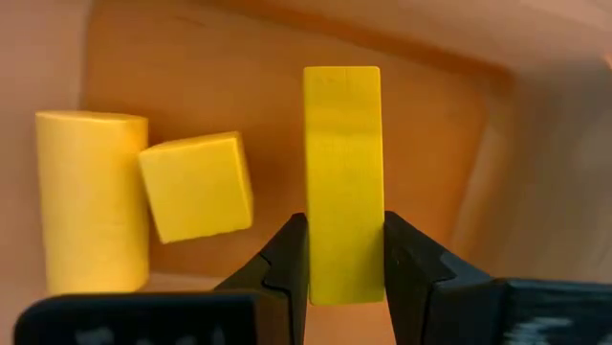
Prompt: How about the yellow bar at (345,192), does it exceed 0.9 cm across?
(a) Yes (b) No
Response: (a)

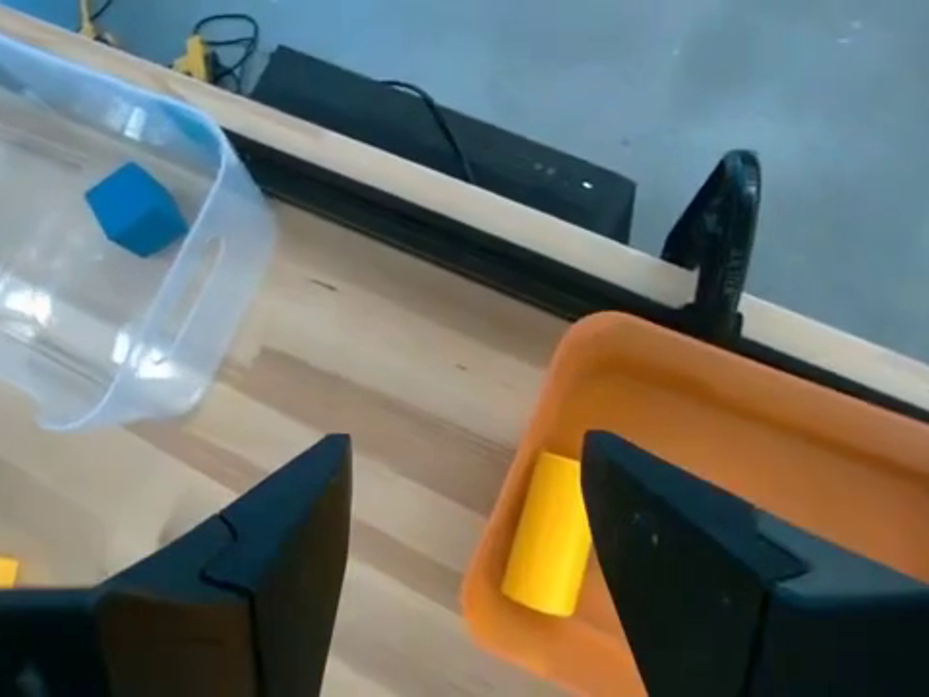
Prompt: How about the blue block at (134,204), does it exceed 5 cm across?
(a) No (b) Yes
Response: (a)

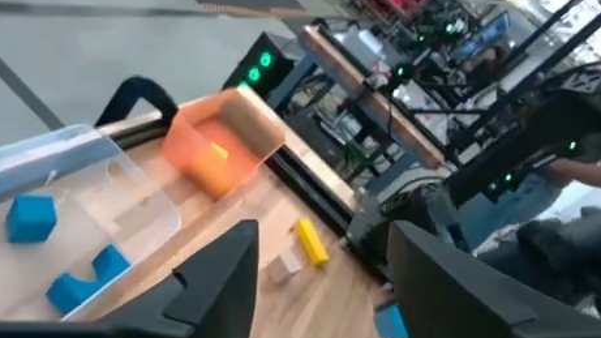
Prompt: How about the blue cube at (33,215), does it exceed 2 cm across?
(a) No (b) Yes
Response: (b)

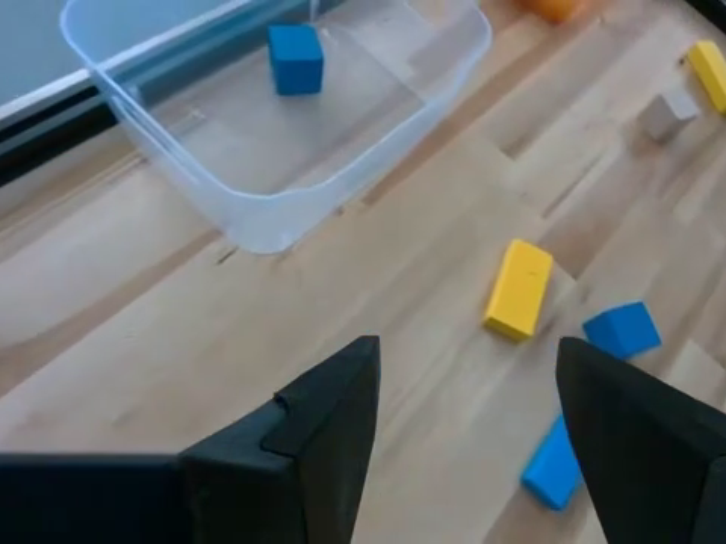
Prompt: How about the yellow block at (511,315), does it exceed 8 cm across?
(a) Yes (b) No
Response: (b)

